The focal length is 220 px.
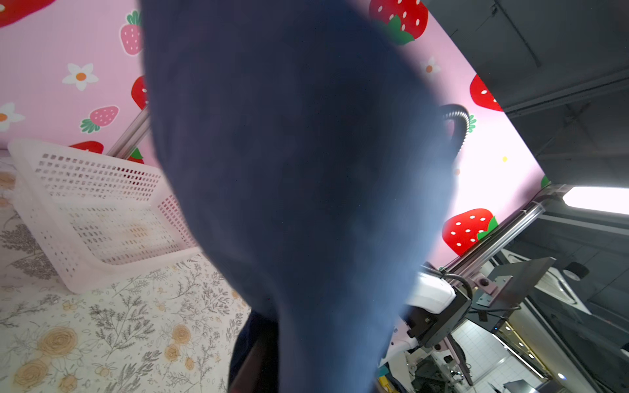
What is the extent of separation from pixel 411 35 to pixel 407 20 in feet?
0.126

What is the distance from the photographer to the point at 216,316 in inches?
21.70

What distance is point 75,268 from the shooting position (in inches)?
12.82

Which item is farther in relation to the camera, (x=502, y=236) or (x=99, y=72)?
(x=502, y=236)

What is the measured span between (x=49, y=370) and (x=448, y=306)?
61.1cm

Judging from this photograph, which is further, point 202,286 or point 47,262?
point 202,286

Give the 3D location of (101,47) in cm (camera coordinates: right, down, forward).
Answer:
(-42.3, -30.8, 45.6)

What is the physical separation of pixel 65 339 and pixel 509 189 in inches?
42.25

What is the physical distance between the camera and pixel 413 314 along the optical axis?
429mm

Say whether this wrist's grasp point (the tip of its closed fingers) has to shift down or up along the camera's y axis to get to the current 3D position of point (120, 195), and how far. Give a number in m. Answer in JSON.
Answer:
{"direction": "up", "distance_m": 0.077}

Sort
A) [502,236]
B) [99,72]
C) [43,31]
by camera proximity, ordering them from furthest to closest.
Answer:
[502,236]
[99,72]
[43,31]

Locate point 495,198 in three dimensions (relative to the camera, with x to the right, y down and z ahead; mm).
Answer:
(600, -22, 695)

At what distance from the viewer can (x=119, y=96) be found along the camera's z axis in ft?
1.855

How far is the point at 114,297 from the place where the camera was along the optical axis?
39.7 cm

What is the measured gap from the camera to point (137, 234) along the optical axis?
534 mm

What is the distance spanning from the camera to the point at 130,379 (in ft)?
1.100

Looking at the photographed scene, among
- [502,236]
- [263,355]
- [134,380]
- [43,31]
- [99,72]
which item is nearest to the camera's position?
[263,355]

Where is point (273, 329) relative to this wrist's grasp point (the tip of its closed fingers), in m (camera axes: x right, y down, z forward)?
(-0.010, -0.015, -0.025)

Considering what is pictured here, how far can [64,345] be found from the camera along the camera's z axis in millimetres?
303

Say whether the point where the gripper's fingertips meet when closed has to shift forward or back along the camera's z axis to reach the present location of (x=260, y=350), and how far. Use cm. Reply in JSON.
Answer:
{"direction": "back", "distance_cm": 2.8}

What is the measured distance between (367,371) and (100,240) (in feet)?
1.906

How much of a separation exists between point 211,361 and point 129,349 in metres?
0.157

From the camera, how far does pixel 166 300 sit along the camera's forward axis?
0.475 metres

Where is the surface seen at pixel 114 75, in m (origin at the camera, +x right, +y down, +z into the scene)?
(-0.449, -0.288, 0.516)

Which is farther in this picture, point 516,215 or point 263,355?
point 516,215

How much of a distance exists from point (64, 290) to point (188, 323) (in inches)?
8.48

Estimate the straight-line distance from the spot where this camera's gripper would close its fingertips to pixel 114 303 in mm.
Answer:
463
